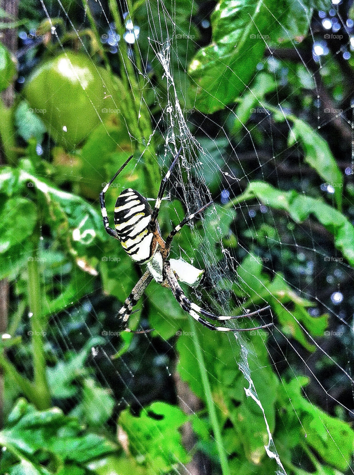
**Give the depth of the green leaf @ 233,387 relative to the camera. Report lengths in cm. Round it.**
Somewhere near 32 centimetres.

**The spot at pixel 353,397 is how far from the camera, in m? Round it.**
0.38 metres, roughly.

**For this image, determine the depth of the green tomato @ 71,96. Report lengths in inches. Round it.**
13 inches or so.

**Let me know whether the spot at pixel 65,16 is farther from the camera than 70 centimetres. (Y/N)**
N

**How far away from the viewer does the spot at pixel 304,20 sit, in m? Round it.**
0.29 metres, roughly.

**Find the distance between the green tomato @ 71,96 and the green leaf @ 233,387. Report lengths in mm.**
I get 192 millimetres.

